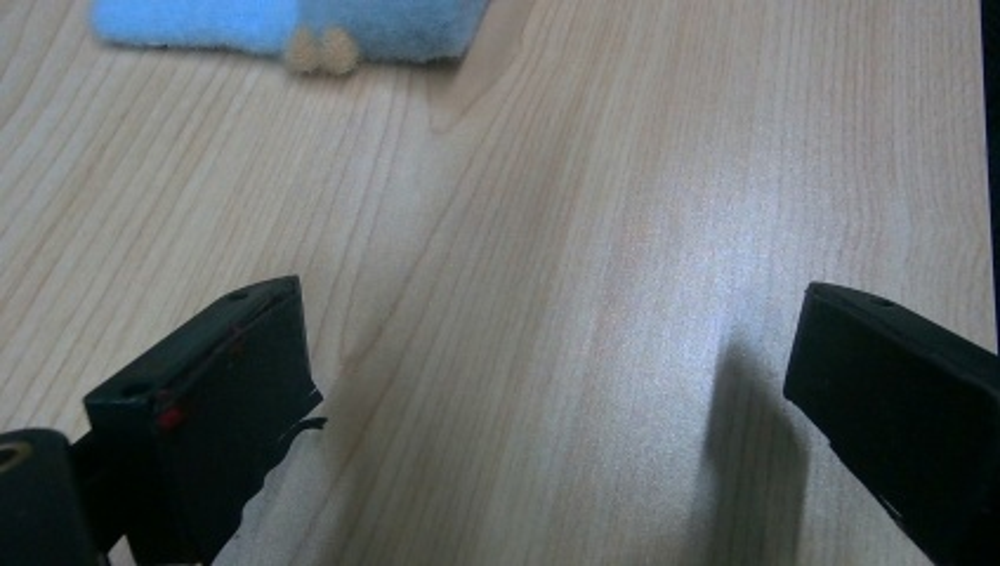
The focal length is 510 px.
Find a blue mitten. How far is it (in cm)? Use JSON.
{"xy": [329, 34], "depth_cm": 12.8}
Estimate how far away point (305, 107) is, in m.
0.13
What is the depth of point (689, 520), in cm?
9.3
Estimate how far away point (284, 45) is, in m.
0.13
